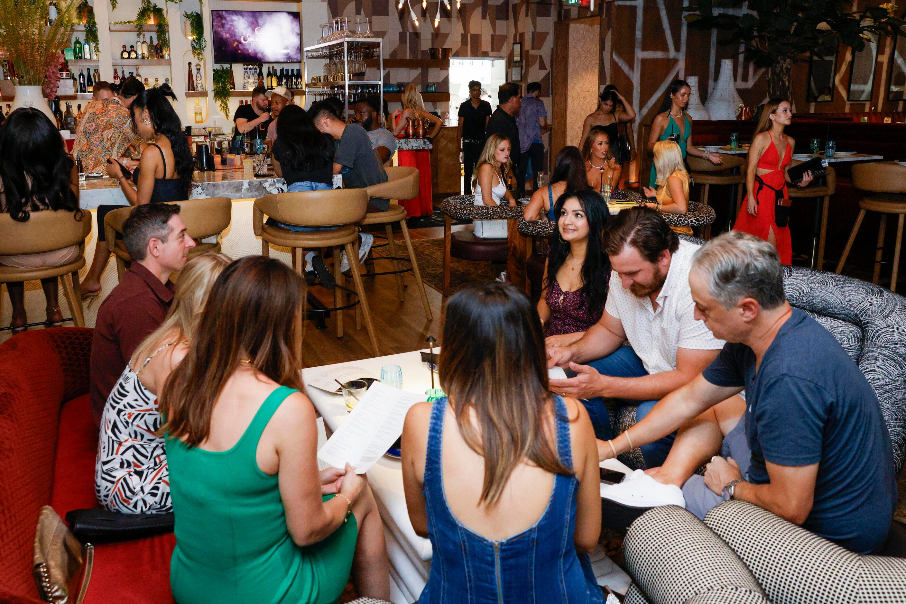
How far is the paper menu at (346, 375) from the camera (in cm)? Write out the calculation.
Edges: (309, 383), (377, 378)
Physical size: about 24.4 cm
Size in the image = sqrt((377 - 309)^2 + (383 - 378)^2) = 68 px
Focal length: about 720 px
Distance = focal length * physical size / size in the image = 720 * 24.4 / 68 = 258.4 cm
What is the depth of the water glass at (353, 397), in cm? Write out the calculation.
Edges: (349, 380), (349, 412)
Physical size: about 10.4 cm
Size in the image = 412 - 380 = 32 px
Distance = focal length * physical size / size in the image = 720 * 10.4 / 32 = 234.0 cm
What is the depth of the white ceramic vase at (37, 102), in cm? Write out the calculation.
Edges: (11, 110), (51, 110)
Physical size: about 26.1 cm
Size in the image = 51 - 11 = 40 px
Distance = focal length * physical size / size in the image = 720 * 26.1 / 40 = 469.8 cm
